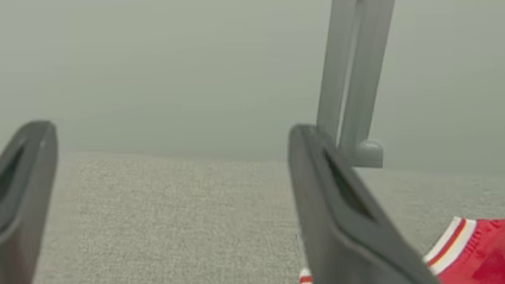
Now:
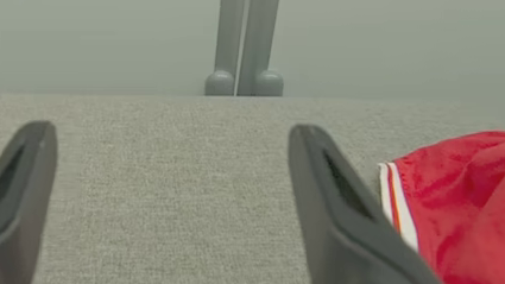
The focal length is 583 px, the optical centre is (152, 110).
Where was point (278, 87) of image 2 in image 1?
[378, 157]
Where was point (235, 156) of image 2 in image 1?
hidden
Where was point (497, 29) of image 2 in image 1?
out of view
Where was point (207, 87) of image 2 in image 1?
hidden
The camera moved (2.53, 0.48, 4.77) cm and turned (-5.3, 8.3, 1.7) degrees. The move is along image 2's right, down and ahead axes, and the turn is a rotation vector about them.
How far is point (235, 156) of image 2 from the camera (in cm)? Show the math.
In image 1: hidden, so can't triangulate
Estimated depth: about 37.4 cm
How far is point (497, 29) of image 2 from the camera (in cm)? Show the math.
In image 1: out of view, so can't triangulate
Estimated depth: about 79.7 cm
